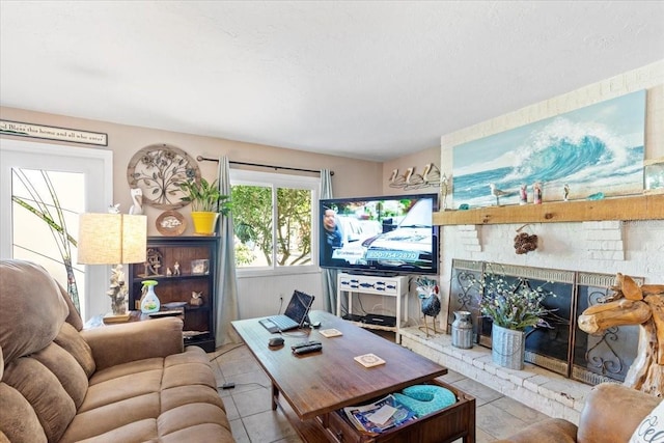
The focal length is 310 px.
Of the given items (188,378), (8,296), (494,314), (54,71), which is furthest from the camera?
(494,314)

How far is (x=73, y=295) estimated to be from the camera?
9.17 feet

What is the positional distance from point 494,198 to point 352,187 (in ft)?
6.30

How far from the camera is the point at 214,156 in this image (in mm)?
3355

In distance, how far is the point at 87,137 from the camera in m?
2.79

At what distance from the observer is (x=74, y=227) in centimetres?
282

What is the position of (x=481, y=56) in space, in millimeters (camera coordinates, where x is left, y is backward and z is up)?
(-881, -1814, 970)

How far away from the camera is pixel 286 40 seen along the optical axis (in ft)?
5.47

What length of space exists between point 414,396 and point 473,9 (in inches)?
72.7

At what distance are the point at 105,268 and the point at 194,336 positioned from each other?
1049mm

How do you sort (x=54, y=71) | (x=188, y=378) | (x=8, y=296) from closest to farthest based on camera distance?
(x=8, y=296), (x=188, y=378), (x=54, y=71)

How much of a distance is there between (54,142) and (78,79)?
0.97 meters

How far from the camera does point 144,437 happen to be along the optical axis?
114cm

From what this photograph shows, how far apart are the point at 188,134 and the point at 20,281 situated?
7.51 ft

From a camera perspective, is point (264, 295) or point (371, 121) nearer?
point (371, 121)

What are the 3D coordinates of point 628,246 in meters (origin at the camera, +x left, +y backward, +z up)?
(-1.89, -1.97, -0.16)

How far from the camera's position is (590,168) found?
7.12ft

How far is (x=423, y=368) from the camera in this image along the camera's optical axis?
60.1 inches

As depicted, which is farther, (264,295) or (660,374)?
(264,295)

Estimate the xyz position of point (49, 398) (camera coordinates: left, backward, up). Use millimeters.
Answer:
(1087, -1187, -682)

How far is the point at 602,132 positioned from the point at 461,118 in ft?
3.35

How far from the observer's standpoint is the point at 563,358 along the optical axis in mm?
2229

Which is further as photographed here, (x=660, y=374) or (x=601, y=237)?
(x=601, y=237)
